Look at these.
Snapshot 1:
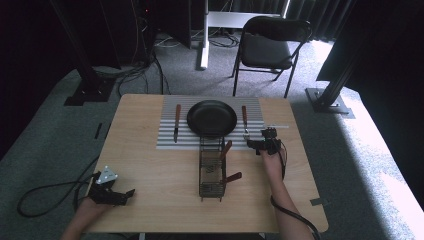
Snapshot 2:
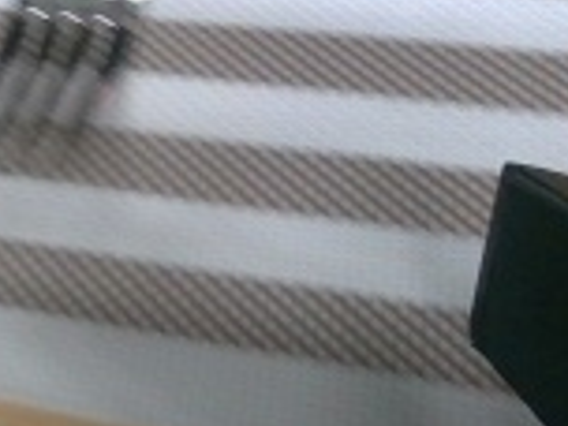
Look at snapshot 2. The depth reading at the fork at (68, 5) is 14.7 centimetres.
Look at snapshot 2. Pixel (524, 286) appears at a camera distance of 9.8 centimetres.
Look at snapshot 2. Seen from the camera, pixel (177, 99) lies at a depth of 14.1 centimetres.
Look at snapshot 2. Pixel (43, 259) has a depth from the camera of 13.0 centimetres.
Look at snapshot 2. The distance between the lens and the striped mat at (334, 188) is 13.6 centimetres.
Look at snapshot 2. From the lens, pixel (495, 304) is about 10.3 centimetres away.
